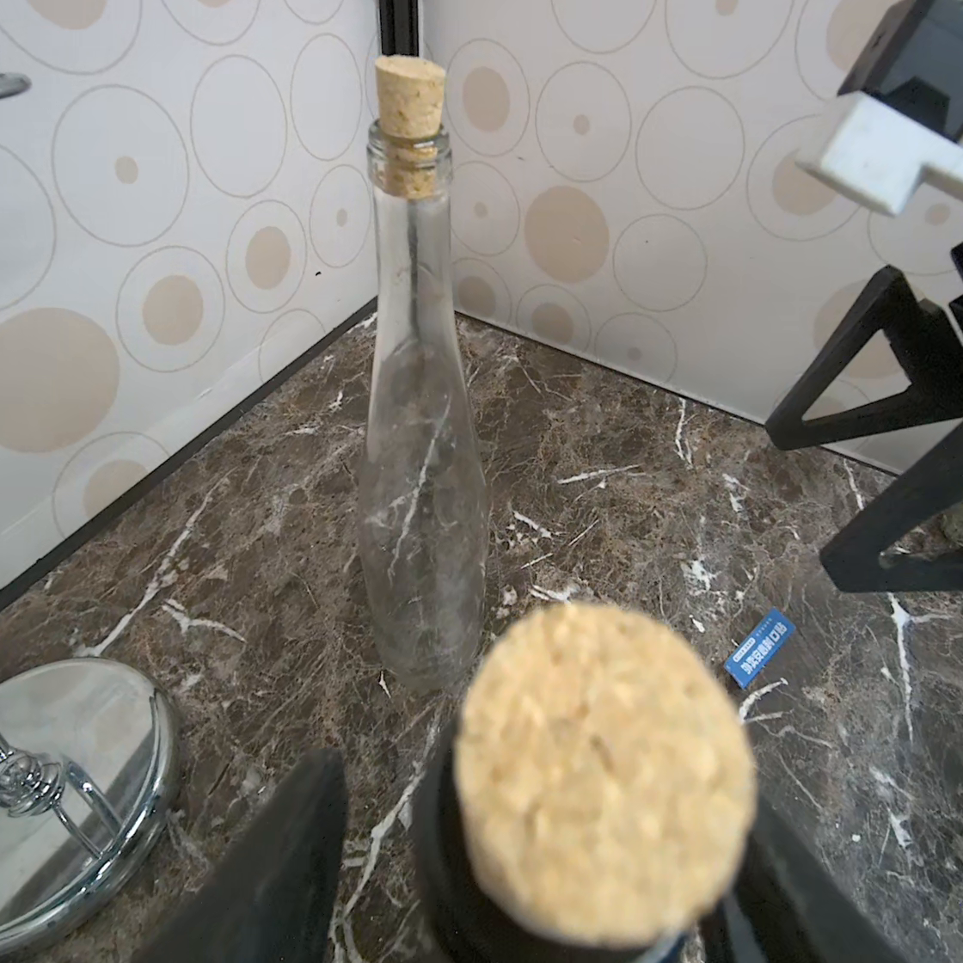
**Which way should you move, and how far in each direction, so you point directly at the cork at column 407, row 77? Answer in m.**
0.032 metres left and 0.103 metres up

**Is the gap between the fingertips and the blue label at column 774, row 629 smaller than 0.86 metres?**
yes

